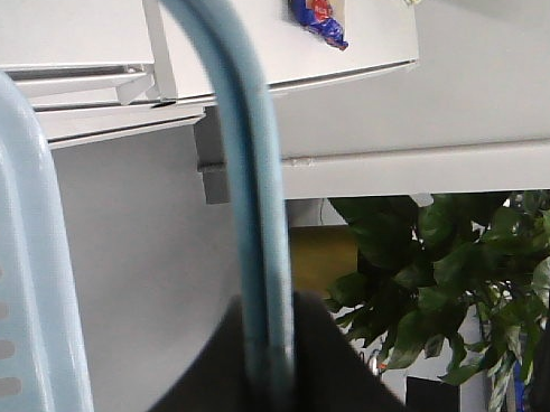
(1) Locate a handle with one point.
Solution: (246, 172)
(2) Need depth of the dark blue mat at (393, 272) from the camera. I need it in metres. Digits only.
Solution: Not visible
